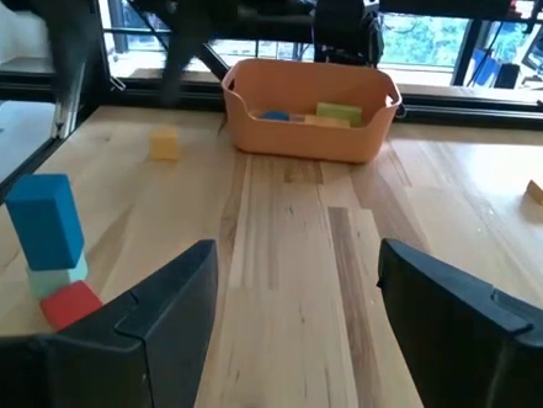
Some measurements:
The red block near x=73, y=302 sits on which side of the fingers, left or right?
left

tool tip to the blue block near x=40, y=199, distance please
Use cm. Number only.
20.0

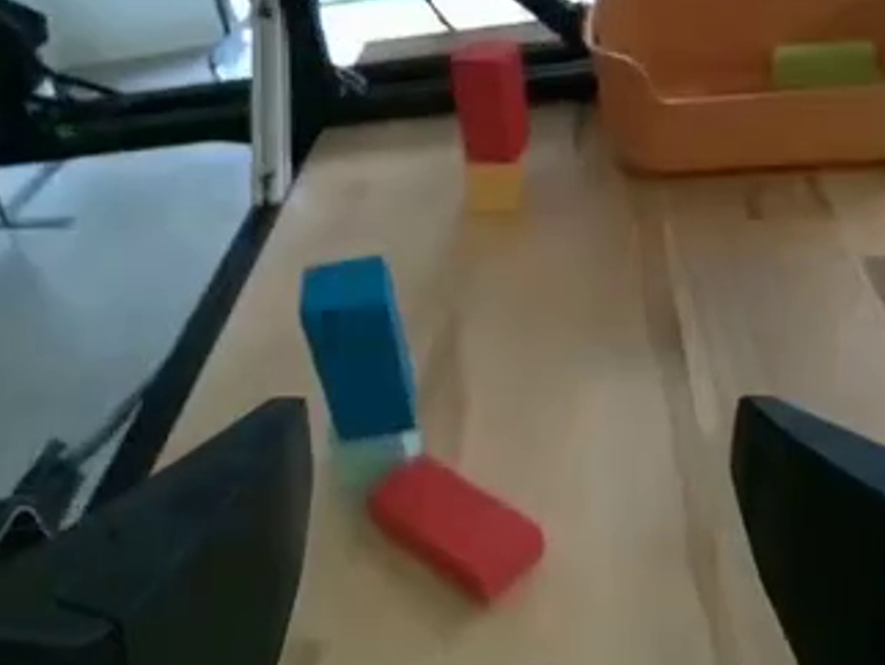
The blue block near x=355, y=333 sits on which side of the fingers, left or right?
left

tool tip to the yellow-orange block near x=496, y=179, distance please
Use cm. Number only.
40.3

